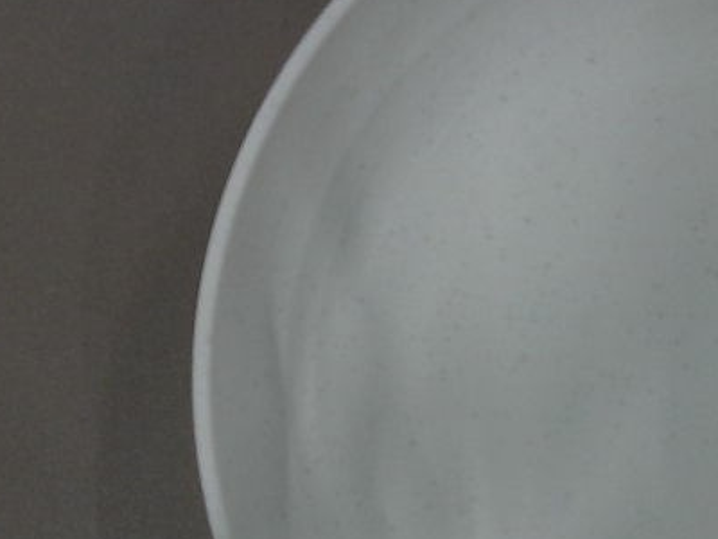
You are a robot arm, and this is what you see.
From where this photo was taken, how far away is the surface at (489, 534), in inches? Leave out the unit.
6
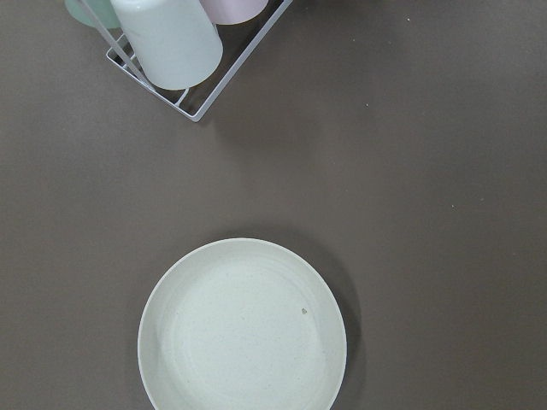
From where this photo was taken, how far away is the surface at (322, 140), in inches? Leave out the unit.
17
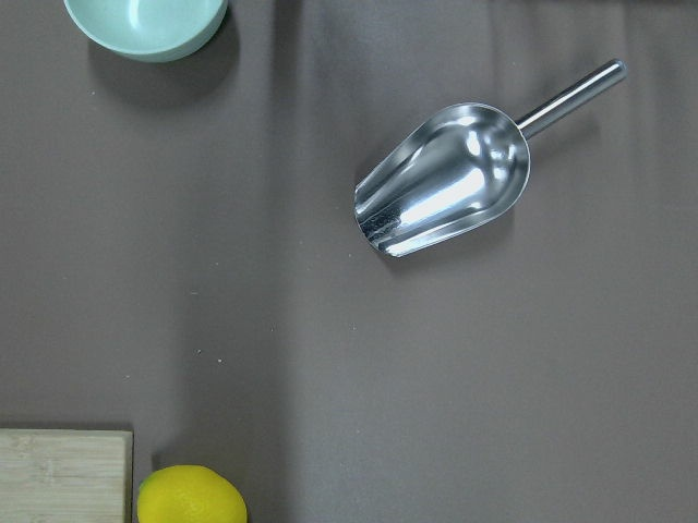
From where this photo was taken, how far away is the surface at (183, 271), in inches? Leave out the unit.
17
